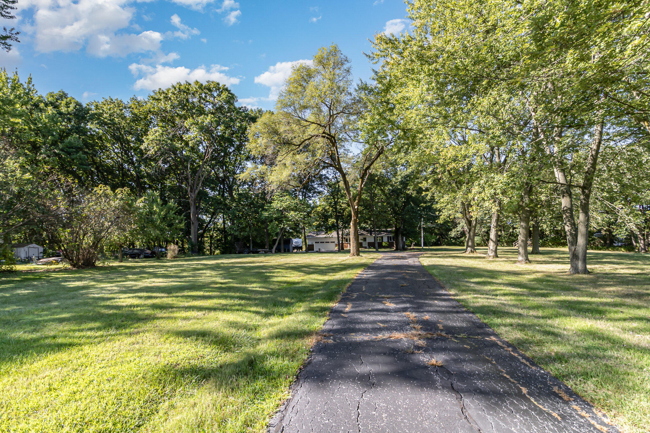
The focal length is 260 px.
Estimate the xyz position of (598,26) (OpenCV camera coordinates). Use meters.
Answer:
(5.97, -4.15, 5.59)

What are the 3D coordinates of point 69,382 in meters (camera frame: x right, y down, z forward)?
(-2.50, 1.62, 2.50)

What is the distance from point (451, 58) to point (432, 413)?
1009 cm

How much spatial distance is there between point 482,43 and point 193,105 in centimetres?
2892

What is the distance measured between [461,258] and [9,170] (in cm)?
2425

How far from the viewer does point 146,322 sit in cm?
428

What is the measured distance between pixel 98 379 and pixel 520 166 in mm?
12530

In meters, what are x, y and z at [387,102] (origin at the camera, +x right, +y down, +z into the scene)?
(3.70, -6.72, 15.04)

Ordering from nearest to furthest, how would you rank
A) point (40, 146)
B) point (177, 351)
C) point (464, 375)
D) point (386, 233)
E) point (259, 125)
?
1. point (464, 375)
2. point (177, 351)
3. point (259, 125)
4. point (40, 146)
5. point (386, 233)

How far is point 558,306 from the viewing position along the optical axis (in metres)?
5.25

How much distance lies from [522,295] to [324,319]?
504cm

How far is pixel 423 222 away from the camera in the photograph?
4025 cm

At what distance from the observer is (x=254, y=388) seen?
2465mm

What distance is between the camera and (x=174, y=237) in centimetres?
2331

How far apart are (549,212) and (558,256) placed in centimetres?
455

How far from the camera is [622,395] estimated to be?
2.28 m

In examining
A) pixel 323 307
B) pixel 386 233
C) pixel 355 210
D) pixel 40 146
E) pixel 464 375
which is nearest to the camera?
pixel 464 375

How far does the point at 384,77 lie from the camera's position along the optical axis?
14.4 meters

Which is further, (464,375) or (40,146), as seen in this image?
(40,146)

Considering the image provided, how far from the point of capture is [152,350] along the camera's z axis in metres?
3.18

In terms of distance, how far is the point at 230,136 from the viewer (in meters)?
30.0

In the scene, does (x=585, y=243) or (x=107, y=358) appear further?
(x=585, y=243)

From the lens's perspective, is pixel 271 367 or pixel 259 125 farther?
pixel 259 125
